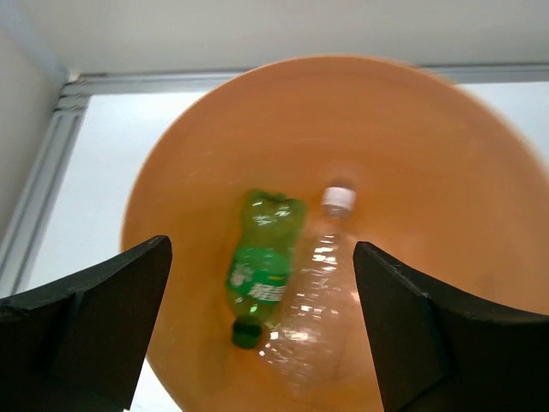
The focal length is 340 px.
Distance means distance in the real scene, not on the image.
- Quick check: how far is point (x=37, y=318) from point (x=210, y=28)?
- About 21.1 in
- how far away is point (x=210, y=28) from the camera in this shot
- About 20.1 in
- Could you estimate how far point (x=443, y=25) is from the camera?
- About 19.3 in
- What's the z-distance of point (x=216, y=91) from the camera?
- About 8.6 in
